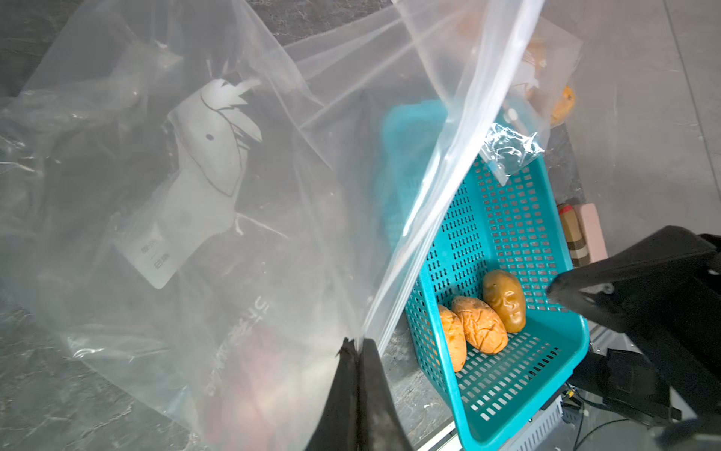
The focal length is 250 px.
please estimate depth for pixel [654, 242]
Give it in centimeters. Number only.
Answer: 13.3
please estimate depth for pixel [484, 186]
Give it in centimeters. Number only.
Answer: 43.2
please estimate depth for pixel [533, 151]
Give it in centimeters. Number only.
Answer: 32.8
